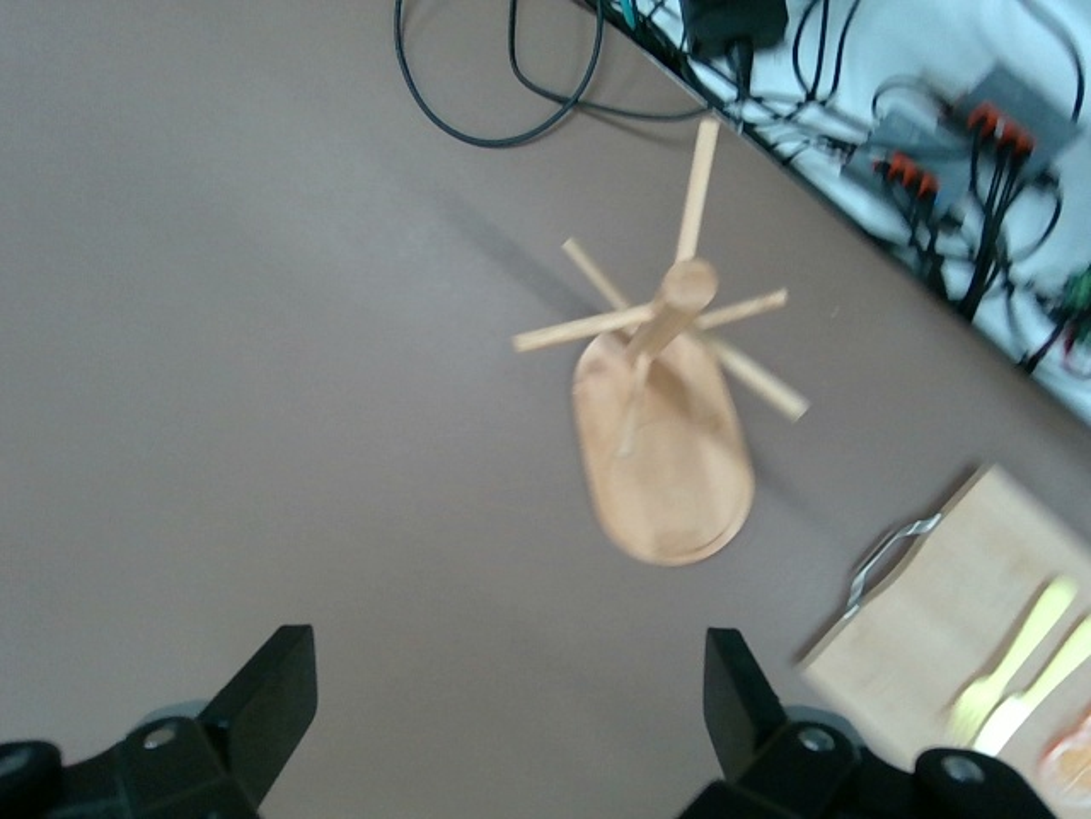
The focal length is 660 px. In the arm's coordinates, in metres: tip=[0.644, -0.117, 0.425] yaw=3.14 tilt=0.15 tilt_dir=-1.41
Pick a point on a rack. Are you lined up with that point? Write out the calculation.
Rack: pixel (663, 410)
Going straight down, the gripper lands at: (553, 515)
Gap right in the picture ≈ 0.099 m
Gap up in the picture ≈ 0.090 m
Picture right, in the arm's axes = (cos(yaw), sin(yaw)) = (cos(3.14), sin(3.14)) = (-1.000, 0.002)
Picture up, in the arm's axes = (-sin(yaw), cos(yaw)) = (-0.002, -1.000)
Move = gap right · picture right + gap up · picture up = 0.099 · (-1.000, 0.002) + 0.090 · (-0.002, -1.000) = (-0.099, -0.090) m
Target = tip + move = (0.644, -0.117) + (-0.099, -0.090) = (0.545, -0.207) m
Length of the move = √((-0.099)² + (-0.090)²) = 0.134 m
Lined up (within 0.02 m)? 0.134 ≥ 0.02, so no
